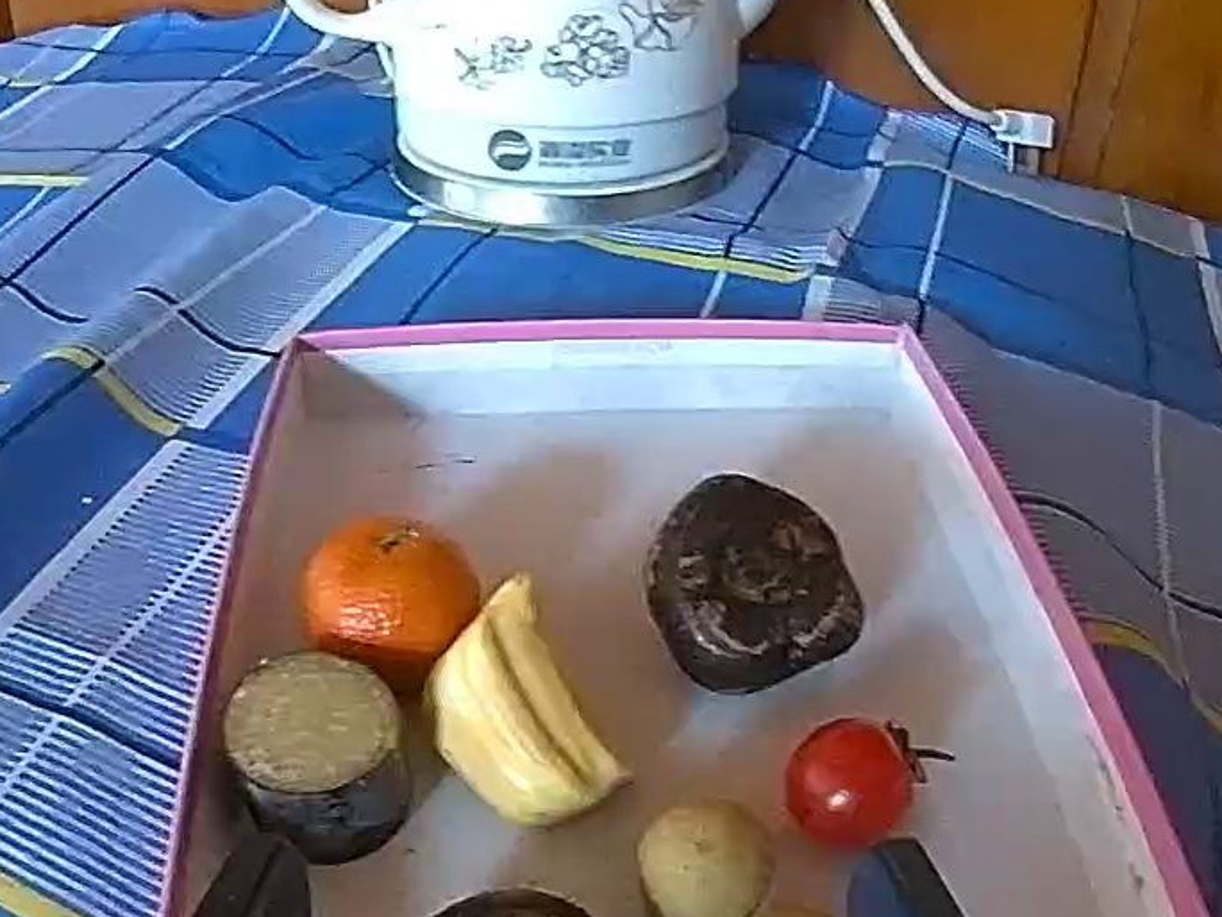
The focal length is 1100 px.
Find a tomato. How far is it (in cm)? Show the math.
Location: (849, 783)
Edges: (807, 837), (895, 724)
Span in pixels = √((895 - 807)² + (837 - 724)²) = 143 px
Physical span ≈ 2.9 cm
Distance from the camera = focal length · physical span / span in pixels = 1100 · 2.9 / 143 = 22.3 cm
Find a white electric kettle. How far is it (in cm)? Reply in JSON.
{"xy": [565, 34], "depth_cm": 38.1}
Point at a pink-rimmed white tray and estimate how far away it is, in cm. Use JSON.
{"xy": [940, 571], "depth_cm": 28.1}
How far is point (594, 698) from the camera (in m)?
0.25
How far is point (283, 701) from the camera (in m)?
0.21
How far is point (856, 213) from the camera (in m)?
0.45
